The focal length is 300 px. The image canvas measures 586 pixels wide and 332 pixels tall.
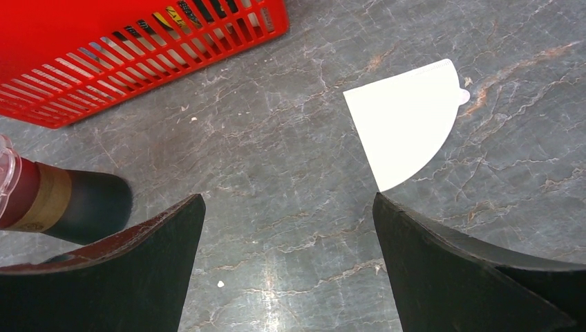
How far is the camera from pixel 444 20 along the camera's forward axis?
32.6cm

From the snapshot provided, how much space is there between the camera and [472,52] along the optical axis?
30.6 cm

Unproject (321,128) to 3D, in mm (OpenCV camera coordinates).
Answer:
(33, -42, 327)

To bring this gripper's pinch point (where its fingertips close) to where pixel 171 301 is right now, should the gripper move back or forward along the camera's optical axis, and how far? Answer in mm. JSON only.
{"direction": "back", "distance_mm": 40}

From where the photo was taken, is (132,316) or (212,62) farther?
(212,62)

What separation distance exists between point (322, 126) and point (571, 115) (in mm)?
226

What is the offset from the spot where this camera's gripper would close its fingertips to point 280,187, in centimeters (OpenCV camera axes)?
(-1.0, 0.5, 17.1)

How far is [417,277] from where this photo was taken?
0.325 ft

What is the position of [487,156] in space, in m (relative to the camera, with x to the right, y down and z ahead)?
(0.180, -0.009, 0.272)

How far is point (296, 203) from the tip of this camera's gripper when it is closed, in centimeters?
16.2

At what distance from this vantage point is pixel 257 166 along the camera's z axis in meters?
0.335

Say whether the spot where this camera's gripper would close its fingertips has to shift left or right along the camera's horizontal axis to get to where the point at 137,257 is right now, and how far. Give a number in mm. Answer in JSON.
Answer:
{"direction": "left", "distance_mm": 42}

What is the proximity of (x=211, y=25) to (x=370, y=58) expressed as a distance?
18.2 centimetres

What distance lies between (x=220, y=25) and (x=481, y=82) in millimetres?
280

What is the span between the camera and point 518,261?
0.223 ft

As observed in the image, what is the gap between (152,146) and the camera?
387 mm

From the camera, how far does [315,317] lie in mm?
272

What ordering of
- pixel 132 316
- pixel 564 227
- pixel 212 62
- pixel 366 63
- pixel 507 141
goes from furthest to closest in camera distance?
pixel 212 62, pixel 366 63, pixel 507 141, pixel 564 227, pixel 132 316

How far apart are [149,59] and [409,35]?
0.302m

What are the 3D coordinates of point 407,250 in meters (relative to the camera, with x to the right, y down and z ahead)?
(0.042, 0.030, 0.107)

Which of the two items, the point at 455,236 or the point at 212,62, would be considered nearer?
the point at 455,236

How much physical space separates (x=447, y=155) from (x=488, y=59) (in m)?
0.112

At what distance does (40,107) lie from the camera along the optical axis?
1.244ft

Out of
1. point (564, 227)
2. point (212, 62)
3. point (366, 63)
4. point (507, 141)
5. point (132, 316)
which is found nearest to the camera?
point (132, 316)

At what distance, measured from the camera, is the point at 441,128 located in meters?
0.291

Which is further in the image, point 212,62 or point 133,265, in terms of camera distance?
point 212,62

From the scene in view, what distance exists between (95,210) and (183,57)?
0.669 ft
